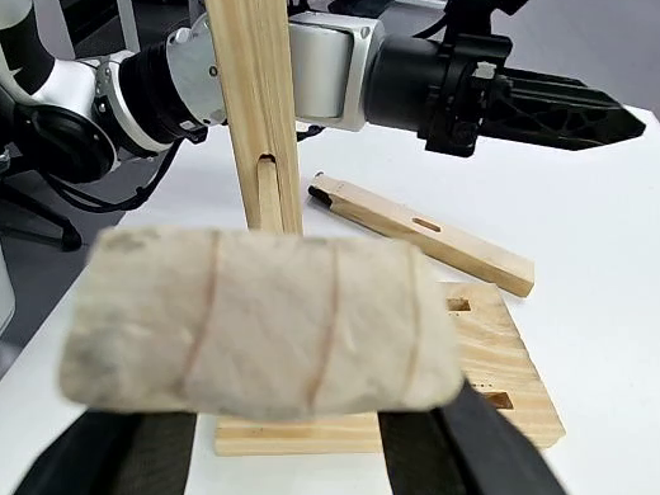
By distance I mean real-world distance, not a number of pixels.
range the spot at (367, 192) to the spot at (489, 288) - 16 cm.
distance from the spot at (575, 353) to the spot at (29, 79) - 44 cm.
farther of the spot at (367, 192) and the spot at (654, 477) - The spot at (367, 192).
the spot at (575, 353) or the spot at (29, 79) farther away - The spot at (575, 353).
